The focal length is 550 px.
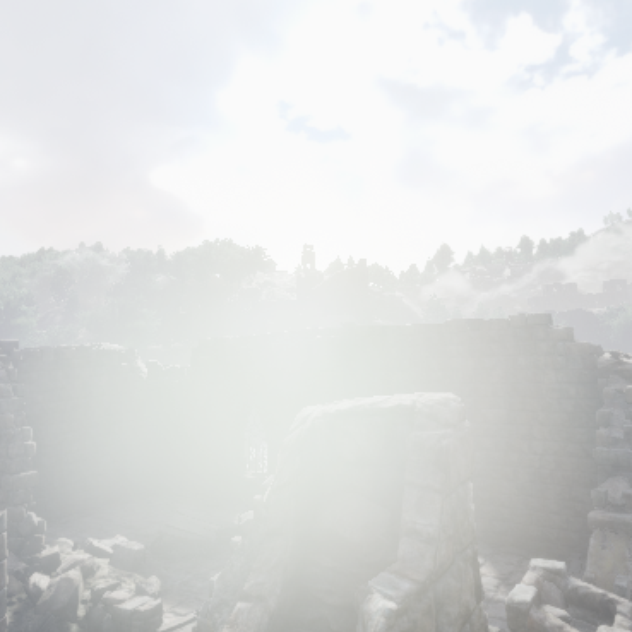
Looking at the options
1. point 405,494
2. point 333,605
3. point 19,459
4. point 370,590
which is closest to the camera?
point 370,590

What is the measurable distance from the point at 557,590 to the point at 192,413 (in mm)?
19329

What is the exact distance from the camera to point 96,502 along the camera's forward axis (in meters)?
23.4

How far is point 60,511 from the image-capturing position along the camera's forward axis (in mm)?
22056

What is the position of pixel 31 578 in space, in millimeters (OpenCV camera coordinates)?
(-7030, 6467, 13890)

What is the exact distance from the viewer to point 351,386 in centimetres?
2052

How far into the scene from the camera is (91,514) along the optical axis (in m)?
22.3

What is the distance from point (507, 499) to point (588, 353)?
16.7 ft

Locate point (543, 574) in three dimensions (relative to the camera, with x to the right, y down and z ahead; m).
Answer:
(3.32, 3.77, 8.32)

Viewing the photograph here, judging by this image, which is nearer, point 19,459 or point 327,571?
point 327,571

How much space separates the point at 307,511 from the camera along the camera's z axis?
12.4 feet

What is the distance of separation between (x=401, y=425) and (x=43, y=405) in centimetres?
2138

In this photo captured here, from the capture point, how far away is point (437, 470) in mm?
3229

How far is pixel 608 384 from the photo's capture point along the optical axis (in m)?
15.2

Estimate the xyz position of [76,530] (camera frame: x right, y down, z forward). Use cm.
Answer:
(-880, 784, 2052)

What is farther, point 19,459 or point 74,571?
point 19,459

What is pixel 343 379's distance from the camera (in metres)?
20.3

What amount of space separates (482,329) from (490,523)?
5979 mm

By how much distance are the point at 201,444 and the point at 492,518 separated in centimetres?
1286

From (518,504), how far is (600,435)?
4741mm

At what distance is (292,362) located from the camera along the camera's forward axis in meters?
22.0

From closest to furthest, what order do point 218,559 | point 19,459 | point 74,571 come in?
point 74,571 < point 19,459 < point 218,559
